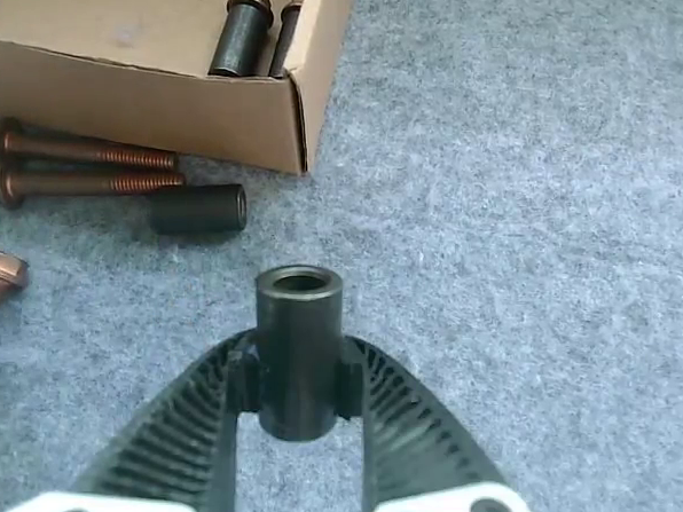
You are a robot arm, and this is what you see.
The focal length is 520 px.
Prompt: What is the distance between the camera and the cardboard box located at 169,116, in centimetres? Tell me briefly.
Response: I'd say 18.0 centimeters.

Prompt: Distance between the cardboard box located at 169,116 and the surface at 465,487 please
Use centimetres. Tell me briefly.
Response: Approximately 15.2 centimeters.

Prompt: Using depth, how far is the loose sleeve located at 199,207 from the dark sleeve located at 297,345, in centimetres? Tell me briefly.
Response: Somewhere around 10.5 centimeters.

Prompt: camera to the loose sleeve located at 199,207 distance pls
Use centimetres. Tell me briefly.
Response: Looks like 19.7 centimeters.

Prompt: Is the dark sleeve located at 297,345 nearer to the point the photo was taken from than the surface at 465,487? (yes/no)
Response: No.

